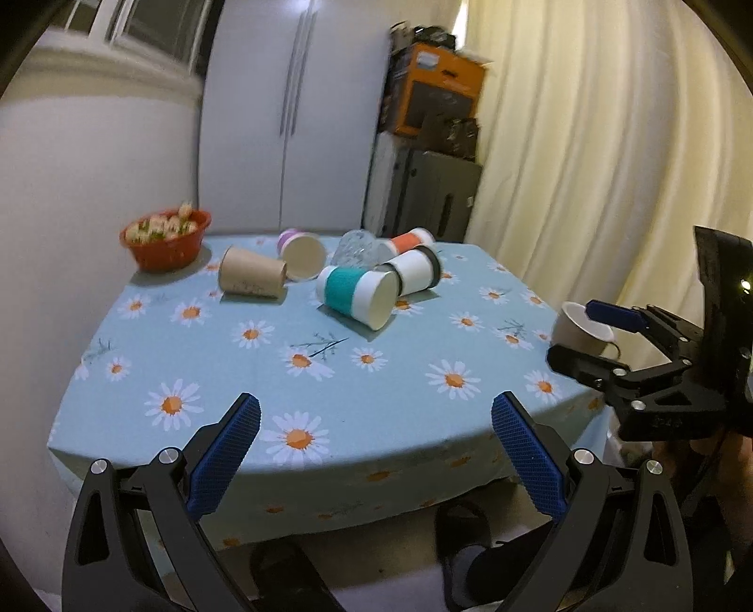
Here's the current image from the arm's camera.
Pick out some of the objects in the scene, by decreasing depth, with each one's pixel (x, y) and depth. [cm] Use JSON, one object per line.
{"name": "orange and white cup", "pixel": [388, 249], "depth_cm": 48.6}
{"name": "black sandal", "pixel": [453, 534], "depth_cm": 45.9}
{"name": "orange and white cup", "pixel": [304, 255], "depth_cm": 43.4}
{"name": "red plastic basket", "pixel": [170, 255], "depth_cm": 38.1}
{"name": "brown paper cup", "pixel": [241, 271], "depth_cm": 35.9}
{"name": "teal and white cup", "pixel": [369, 297], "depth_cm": 33.6}

